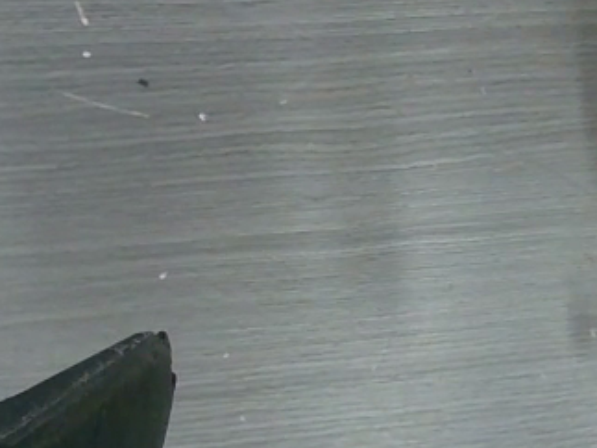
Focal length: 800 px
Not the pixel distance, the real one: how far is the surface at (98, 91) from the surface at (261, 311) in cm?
12.0cm

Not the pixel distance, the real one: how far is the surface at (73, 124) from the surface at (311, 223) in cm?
11.2cm

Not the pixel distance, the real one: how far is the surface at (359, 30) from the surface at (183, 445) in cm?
20.5cm

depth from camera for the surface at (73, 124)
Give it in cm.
36.9cm

